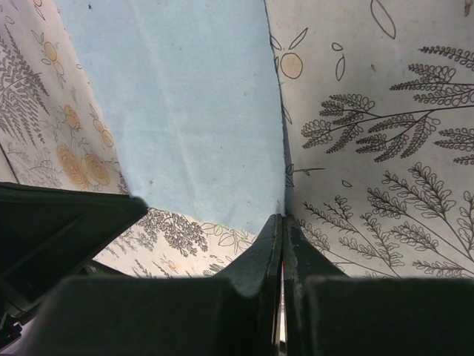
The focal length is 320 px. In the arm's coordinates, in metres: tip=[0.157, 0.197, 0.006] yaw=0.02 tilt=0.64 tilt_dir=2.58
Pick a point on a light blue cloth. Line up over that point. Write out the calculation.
Light blue cloth: at (176, 55)
Where the gripper would land: (287, 217)
Error right in the picture ~ -0.056 m
Error up in the picture ~ 0.068 m
Picture right, in the arm's axes = (cos(yaw), sin(yaw)) = (cos(0.02), sin(0.02)) = (1.000, 0.020)
Picture up, in the arm's axes = (-sin(yaw), cos(yaw)) = (-0.020, 1.000)
Move = error right * picture right + error up * picture up = -0.056 * (1.000, 0.020) + 0.068 * (-0.020, 1.000) = (-0.057, 0.067) m
Target = tip + move = (0.157, 0.197) + (-0.057, 0.067) = (0.100, 0.264) m
Distance to move = sqrt((-0.057)**2 + 0.067**2) = 0.088 m
Lined up already (within 0.02 m)? 0.088 >= 0.02, so no
